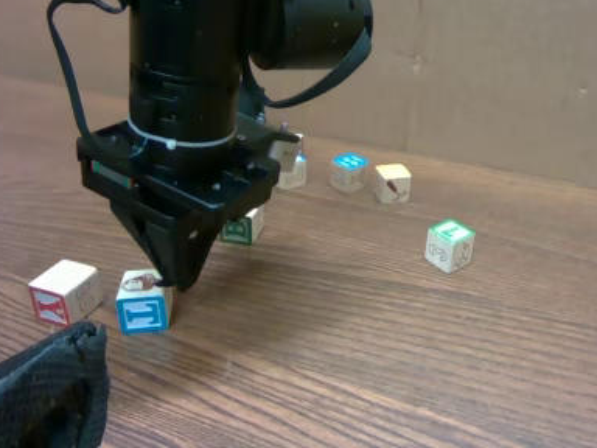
Where is the small cube at <67, 291> left-right relative to the gripper fingers, and how far?
A: right 8 in B: left 8 in

B

fingers to the wooden cube at <143, 299> how far
A: 8 in B: 11 in C: 16 in

B

Would you need to slide right to line up with the teal-faced cube at <350, 165>?
A: Yes B: No

B

